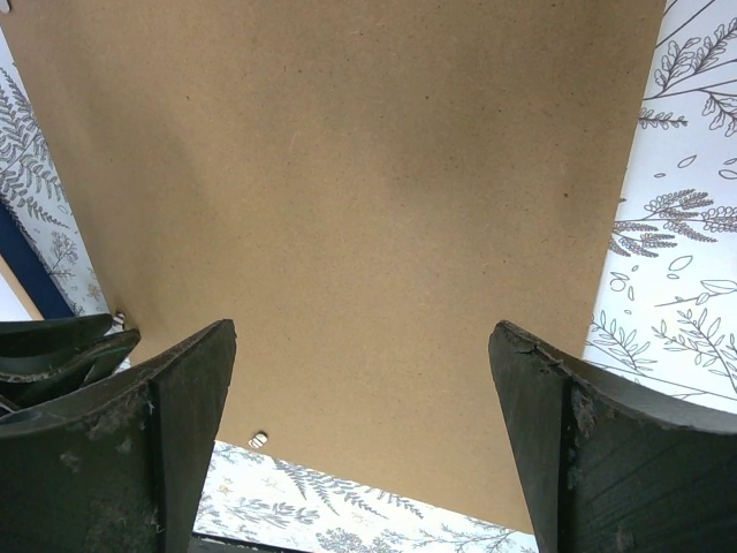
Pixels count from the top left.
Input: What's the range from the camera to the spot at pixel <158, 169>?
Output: 24.6 centimetres
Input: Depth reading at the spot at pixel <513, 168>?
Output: 18.0 centimetres
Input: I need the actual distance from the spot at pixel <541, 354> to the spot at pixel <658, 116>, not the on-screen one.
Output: 10.6 centimetres
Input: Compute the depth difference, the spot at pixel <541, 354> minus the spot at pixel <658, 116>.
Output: -4.6 centimetres
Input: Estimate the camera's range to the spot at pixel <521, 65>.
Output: 16.2 centimetres
